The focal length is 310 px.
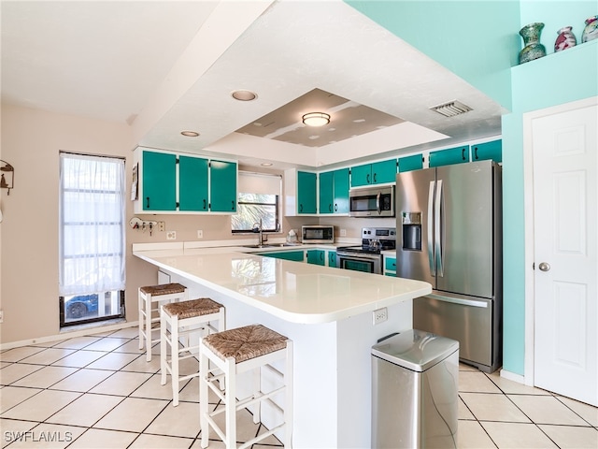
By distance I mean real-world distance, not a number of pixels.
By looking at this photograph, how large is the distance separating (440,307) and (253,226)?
3039 mm

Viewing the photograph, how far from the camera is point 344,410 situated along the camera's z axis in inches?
55.6

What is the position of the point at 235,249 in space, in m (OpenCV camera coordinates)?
(-0.90, 0.35, 4.38)

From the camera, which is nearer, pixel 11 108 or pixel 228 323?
pixel 228 323

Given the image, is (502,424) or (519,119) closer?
(502,424)

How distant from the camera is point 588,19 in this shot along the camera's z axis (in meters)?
2.18

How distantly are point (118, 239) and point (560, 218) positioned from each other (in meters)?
4.44

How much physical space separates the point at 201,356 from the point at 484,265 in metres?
2.33

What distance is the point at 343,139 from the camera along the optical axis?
14.4 ft

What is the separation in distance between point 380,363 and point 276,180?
13.5 feet

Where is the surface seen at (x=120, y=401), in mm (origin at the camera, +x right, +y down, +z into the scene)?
(-1289, 1276, 2205)

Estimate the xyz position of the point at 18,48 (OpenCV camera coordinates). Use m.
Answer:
(-2.05, -1.29, 2.24)

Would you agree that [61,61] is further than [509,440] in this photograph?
Yes

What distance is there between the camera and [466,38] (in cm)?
201

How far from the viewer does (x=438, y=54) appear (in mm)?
1790

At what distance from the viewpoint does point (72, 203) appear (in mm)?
3531

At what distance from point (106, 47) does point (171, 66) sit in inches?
17.5

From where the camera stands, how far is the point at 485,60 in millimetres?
2195

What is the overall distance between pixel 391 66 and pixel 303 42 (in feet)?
1.93

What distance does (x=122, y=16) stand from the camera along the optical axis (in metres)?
1.92

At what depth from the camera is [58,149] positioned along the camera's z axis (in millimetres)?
3441

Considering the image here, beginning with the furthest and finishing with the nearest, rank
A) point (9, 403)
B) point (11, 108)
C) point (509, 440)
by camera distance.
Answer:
point (11, 108) → point (9, 403) → point (509, 440)

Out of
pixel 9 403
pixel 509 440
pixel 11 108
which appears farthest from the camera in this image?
pixel 11 108
